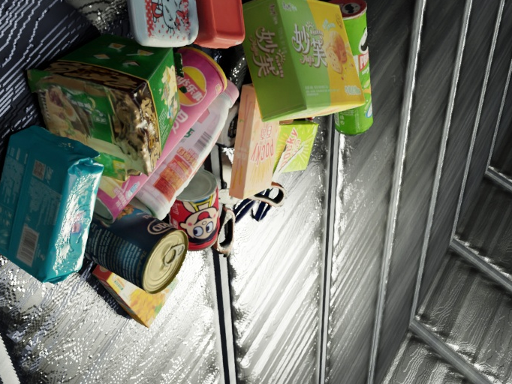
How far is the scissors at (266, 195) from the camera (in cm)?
110.0
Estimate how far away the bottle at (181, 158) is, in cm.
82.9
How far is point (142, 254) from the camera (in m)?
0.720
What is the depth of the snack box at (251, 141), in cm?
95.2
